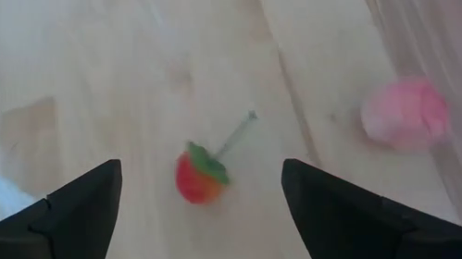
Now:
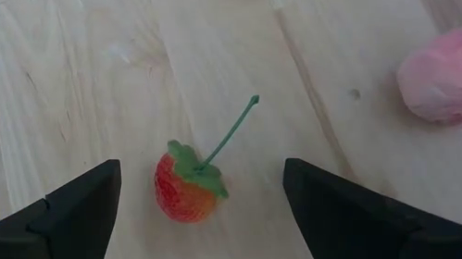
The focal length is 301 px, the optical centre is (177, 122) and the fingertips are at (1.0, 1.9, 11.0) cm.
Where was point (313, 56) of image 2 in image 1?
[303, 88]
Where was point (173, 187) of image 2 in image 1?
[188, 176]
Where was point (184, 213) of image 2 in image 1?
[196, 196]
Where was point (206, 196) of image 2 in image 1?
[214, 184]
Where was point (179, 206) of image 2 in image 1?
[192, 191]
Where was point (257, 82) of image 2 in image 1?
[259, 104]
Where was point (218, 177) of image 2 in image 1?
[223, 171]
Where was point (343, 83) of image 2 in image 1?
[323, 109]
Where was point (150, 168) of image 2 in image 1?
[173, 161]
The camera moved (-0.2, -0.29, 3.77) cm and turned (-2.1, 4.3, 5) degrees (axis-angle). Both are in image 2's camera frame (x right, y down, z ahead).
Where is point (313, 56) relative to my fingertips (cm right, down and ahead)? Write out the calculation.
In image 1: (303, 88)
Lens distortion: small
Without the rotation = (303, 88) rotated by (2.1, -4.3, -5) degrees = (274, 68)
Parallax in x = 274 − 313 = -39 px
Pixels from centre = 274 − 177 = 97 px
Depth = (focal length × move right − pixels from centre × move ahead) / parallax = (301 × (-0.2) − 97 × 3.77) / (-39) = (-60.2 − 365.69) / (-39) = -425.89 / (-39) = 10.9 cm
Right of the camera = (x − centre x) × depth / focal length = (313 − 177) × 10.9 / 301 = 4.9 cm
Down from the camera = (y − centre y) × depth / focal length = (56 − 122) × 10.9 / 301 = -2.4 cm
From the fingertips = (right, down, depth) − fingertips = (4.9, -2.4, 10.9) − (1.0, 1.9, 11.0) = (3.9, -4.3, -0.1) cm
Between the fingers? no
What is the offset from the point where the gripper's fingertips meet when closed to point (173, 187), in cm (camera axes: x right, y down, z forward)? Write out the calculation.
In image 1: (188, 176)
Lens distortion: small
Without the rotation = (188, 176) rotated by (2.1, -4.3, -5) degrees = (170, 164)
Parallax in y = 164 − 187 = -23 px
Pixels from centre = 164 − 122 = 42 px
Depth = (focal length × move down − pixels from centre × move ahead) / parallax = (301 × (-0.29) − 42 × 3.77) / (-23) = (-87.29 − 158.34) / (-23) = -245.63 / (-23) = 10.7 cm
Right of the camera = (x − centre x) × depth / focal length = (173 − 177) × 10.7 / 301 = -0.1 cm
Down from the camera = (y − centre y) × depth / focal length = (187 − 122) × 10.7 / 301 = 2.3 cm
From the fingertips = (right, down, depth) − fingertips = (-0.1, 2.3, 10.7) − (1.0, 1.9, 11.0) = (-1.1, 0.4, -0.3) cm
Between the fingers? yes
